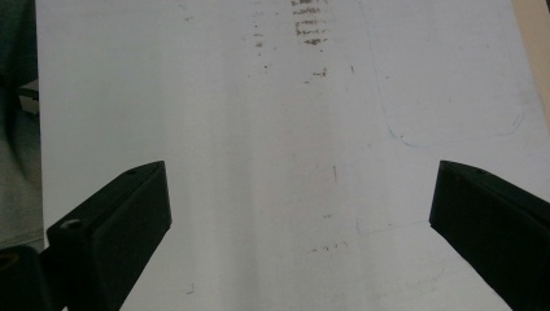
> What distance is the white sheet at (260, 130) from the camera at?
a. 5.3 cm b. 11.6 cm c. 2.4 cm d. 25.5 cm
d
> What depth does the camera see pixel (92, 158) at?
a. 11.6 cm b. 22.5 cm c. 43.7 cm
b
> how far pixel (130, 35) from the white sheet at (260, 130)
a. 29.9 cm b. 14.0 cm c. 6.6 cm d. 63.7 cm
b
> closer to camera: pixel (253, 232) or pixel (459, 49)?
a. pixel (459, 49) b. pixel (253, 232)
b
> Pixel (92, 158) from pixel (459, 49), distance?
a. 25.3 cm b. 88.5 cm c. 58.3 cm d. 38.4 cm
d
> I need to know: is pixel (405, 272) over 10 cm from the camera?
a. No b. Yes
b
